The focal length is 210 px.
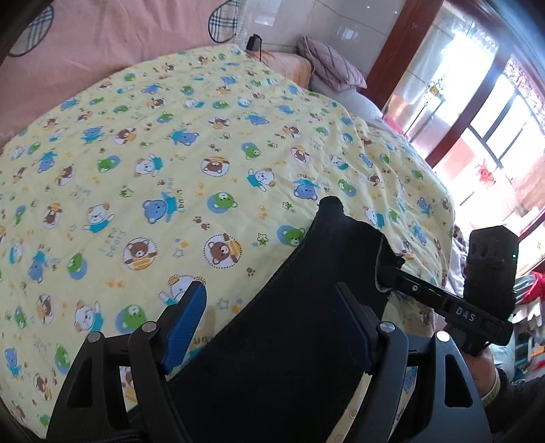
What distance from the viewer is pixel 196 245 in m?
0.171

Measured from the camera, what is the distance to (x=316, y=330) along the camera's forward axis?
0.138 m

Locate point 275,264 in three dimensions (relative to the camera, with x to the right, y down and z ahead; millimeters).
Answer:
(6, 31, 182)

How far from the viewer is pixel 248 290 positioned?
0.536 ft

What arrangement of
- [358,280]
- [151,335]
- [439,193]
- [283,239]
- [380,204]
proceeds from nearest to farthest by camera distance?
1. [151,335]
2. [358,280]
3. [283,239]
4. [380,204]
5. [439,193]

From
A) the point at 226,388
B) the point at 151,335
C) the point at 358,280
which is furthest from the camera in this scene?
the point at 358,280

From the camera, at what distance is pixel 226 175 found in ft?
0.717

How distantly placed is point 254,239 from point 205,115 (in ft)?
0.669

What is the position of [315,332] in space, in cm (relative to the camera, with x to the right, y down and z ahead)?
(3.5, 7.5, 13.7)

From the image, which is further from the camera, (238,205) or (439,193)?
(439,193)

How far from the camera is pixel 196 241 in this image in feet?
0.569

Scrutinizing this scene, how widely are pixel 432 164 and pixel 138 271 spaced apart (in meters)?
2.047

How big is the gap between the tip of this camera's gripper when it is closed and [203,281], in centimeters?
5.8

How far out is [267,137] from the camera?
0.892 feet

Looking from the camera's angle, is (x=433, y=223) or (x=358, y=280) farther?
(x=433, y=223)

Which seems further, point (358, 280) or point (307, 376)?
point (358, 280)

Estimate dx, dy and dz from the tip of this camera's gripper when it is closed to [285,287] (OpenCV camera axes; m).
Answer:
(0.013, 0.008, 0.017)

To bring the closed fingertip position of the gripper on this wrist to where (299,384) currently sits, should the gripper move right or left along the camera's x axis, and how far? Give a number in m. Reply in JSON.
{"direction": "right", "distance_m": 0.023}

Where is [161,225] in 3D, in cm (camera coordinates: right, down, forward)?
(-9.5, -0.3, 17.2)

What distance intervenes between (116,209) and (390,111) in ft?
6.928

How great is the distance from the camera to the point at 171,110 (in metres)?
0.247

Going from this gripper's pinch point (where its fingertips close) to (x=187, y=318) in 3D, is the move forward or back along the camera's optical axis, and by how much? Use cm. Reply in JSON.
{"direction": "back", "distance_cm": 4.6}

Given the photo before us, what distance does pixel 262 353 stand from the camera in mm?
123

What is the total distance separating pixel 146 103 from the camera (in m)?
0.239

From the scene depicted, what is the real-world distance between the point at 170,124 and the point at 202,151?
0.071 m

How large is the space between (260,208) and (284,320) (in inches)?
4.44

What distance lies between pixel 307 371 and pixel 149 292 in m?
0.133
